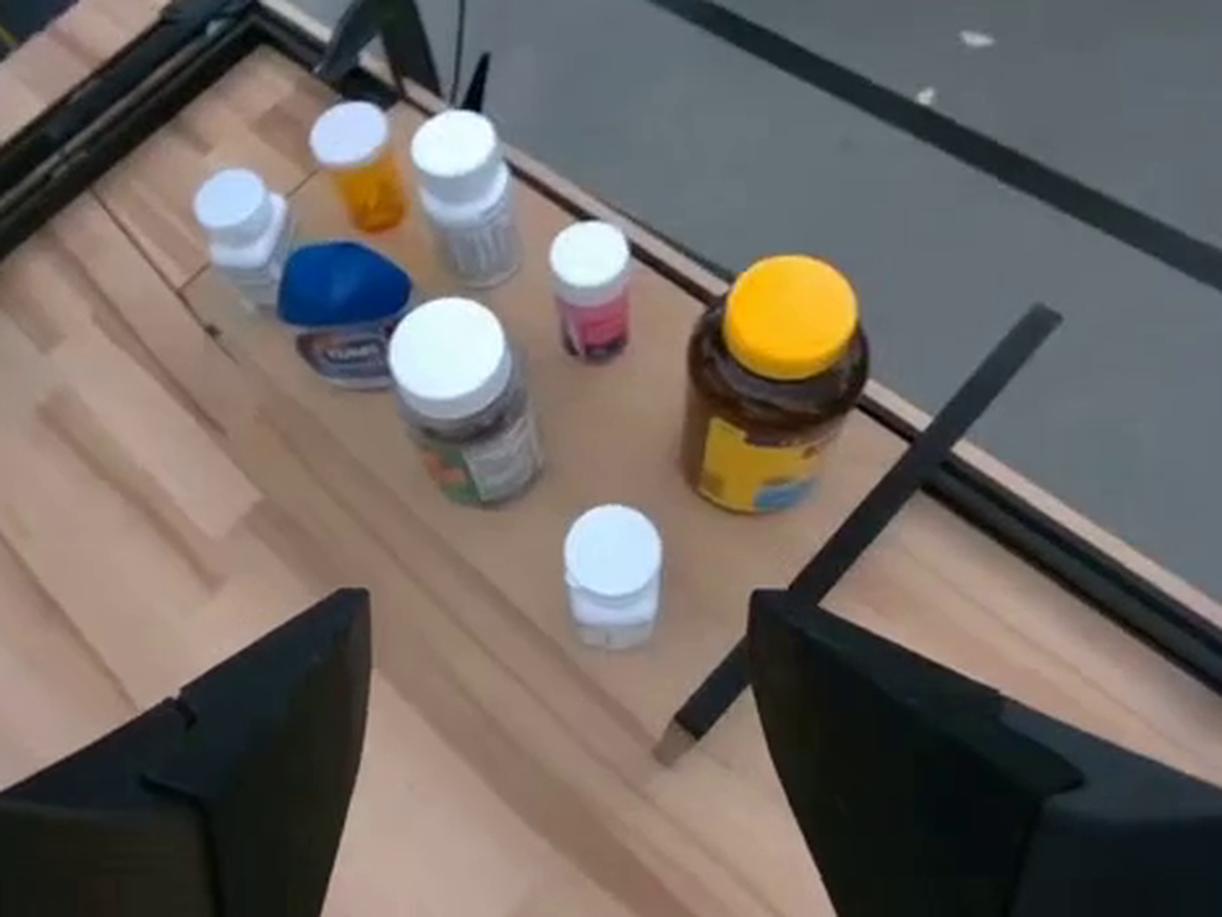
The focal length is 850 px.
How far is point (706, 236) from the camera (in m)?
1.53
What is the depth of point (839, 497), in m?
0.42
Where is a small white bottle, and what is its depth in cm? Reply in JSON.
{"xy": [614, 547], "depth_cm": 34.6}
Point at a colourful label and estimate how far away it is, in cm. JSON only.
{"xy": [761, 468], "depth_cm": 37.1}
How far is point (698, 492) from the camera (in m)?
0.43
